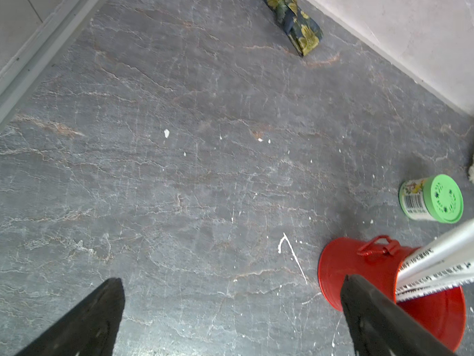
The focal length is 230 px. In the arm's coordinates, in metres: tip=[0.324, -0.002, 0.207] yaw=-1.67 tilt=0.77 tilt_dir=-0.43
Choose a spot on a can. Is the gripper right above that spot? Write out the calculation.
Can: pixel (338, 268)
Spot straight below the gripper: (185, 249)
Offset right in the image: about 0.185 m
Offset up in the image: about -0.024 m
Image right, in the arm's axes = (cos(yaw), sin(yaw)) = (cos(-1.67), sin(-1.67)) = (-0.099, -0.995)
Image up, in the arm's axes = (-sin(yaw), cos(yaw)) = (0.995, -0.099)
Move = offset right * image right + offset up * image up = 0.185 * (-0.099, -0.995) + (-0.024) * (0.995, -0.099) = (-0.042, -0.182) m
New position = tip + move = (0.324, -0.002) + (-0.042, -0.182) = (0.282, -0.184) m
Length of the move = sqrt((-0.042)^2 + (-0.182)^2) = 0.187 m
Lined up (within 0.02 m)? 0.187 >= 0.02, so no
